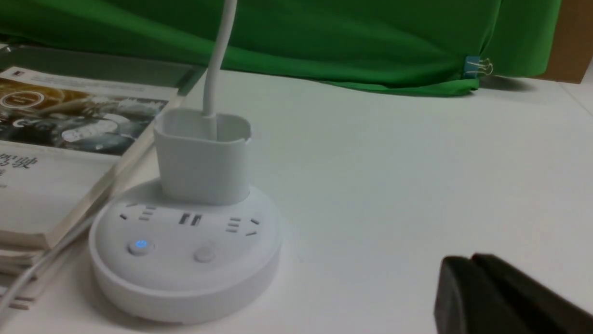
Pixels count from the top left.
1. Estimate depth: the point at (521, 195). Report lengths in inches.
That's 16.7in.
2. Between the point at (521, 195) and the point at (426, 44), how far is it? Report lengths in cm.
About 26.7cm, straight-line.
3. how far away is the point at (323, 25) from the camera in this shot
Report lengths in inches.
Looks like 23.6in.
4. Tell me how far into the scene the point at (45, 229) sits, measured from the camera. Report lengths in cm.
The point at (45, 229) sits about 28.4cm away.
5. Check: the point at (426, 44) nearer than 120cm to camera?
yes
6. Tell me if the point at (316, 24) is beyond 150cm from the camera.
no
